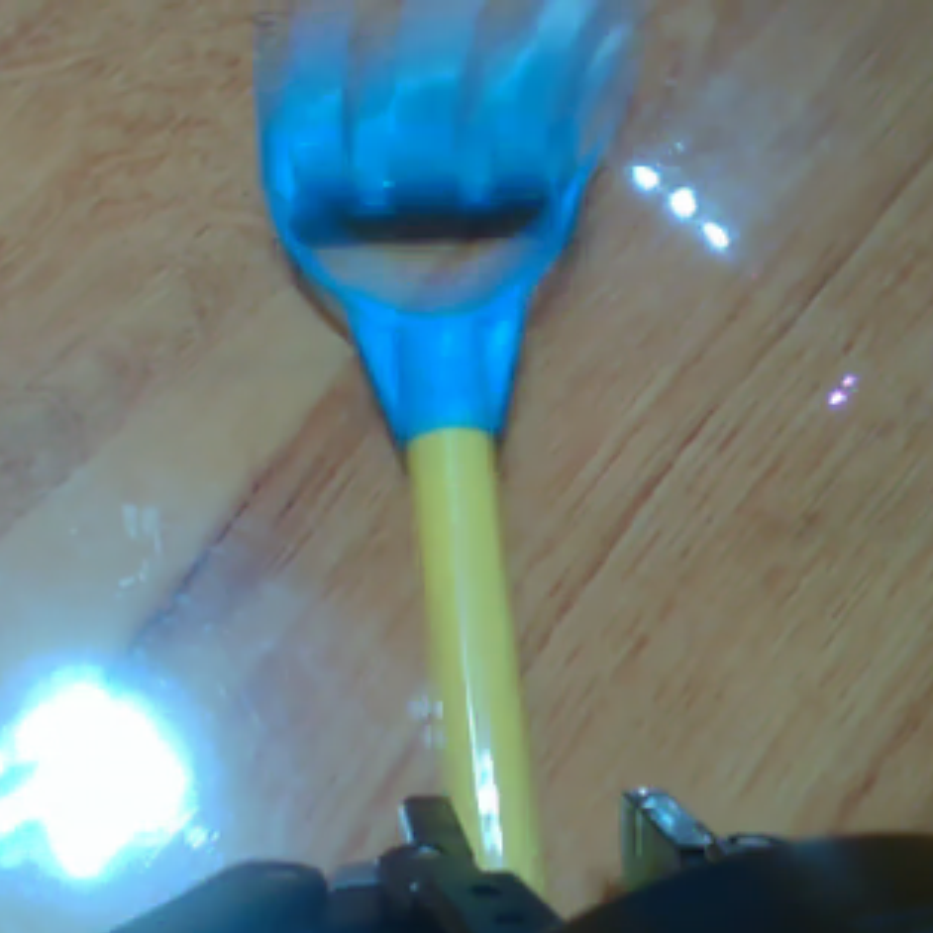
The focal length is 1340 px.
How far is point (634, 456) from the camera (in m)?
0.327
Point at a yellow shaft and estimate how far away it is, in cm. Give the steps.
Location: (450, 456)
Edges: (429, 668), (514, 658)
Size in pixels = √((514 - 429)² + (668 - 658)²) = 86 px
True size ≈ 2.0 cm
Distance = focal length × true size / size in pixels = 1340 × 2.0 / 86 = 31.2 cm
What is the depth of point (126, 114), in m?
0.348
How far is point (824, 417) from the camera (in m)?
0.331
